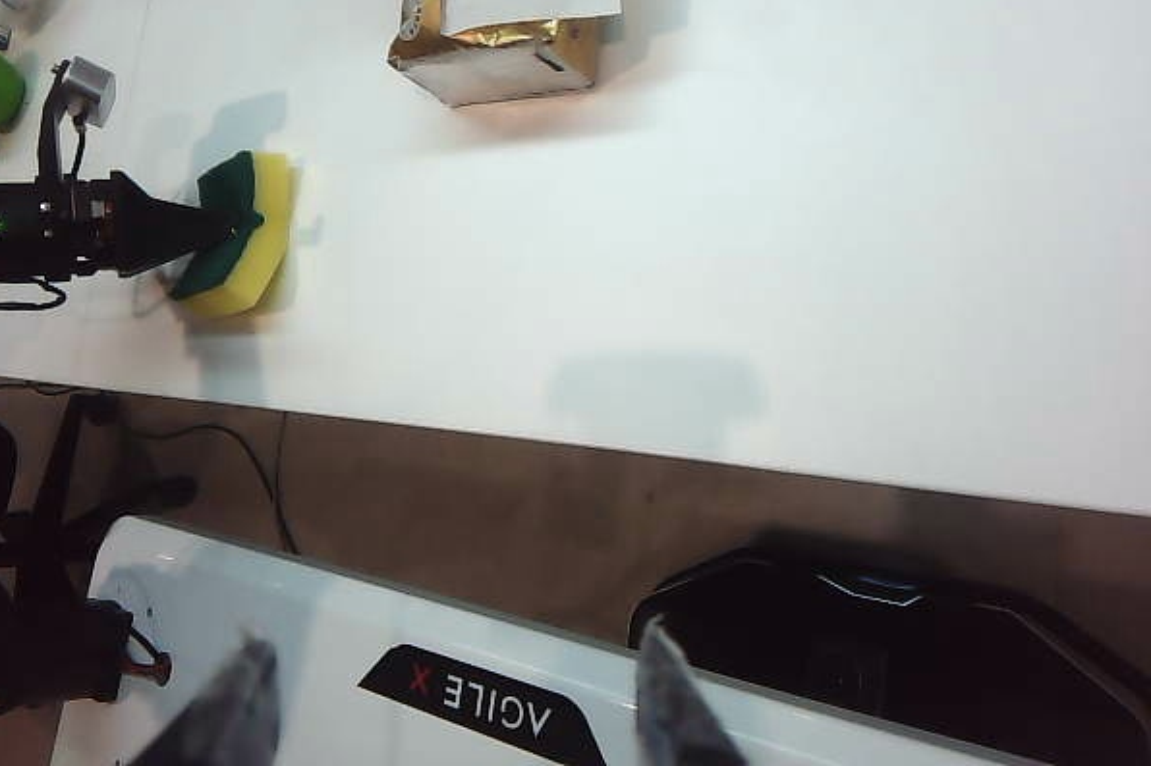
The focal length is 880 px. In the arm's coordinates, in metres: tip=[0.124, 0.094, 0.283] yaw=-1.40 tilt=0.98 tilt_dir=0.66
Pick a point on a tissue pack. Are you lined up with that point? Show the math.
Tissue pack: at (514, 60)
Going straight down, the gripper lands at: (1123, 572)
Error right in the image ≈ -0.167 m
Error up in the image ≈ 0.235 m
Image right, in the arm's axes = (cos(yaw), sin(yaw)) = (cos(-1.40), sin(-1.40)) = (0.170, -0.985)
Image up, in the arm's axes = (-sin(yaw), cos(yaw)) = (0.985, 0.170)
Move = error right × image right + error up × image up = -0.167 × (0.170, -0.985) + 0.235 × (0.985, 0.170) = (0.203, 0.204) m
New position = tip + move = (0.124, 0.094) + (0.203, 0.204) = (0.327, 0.298) m
Distance to move = √(0.203² + 0.204²) = 0.288 m
Lined up (within 0.02 m)? 0.288 ≥ 0.02, so no
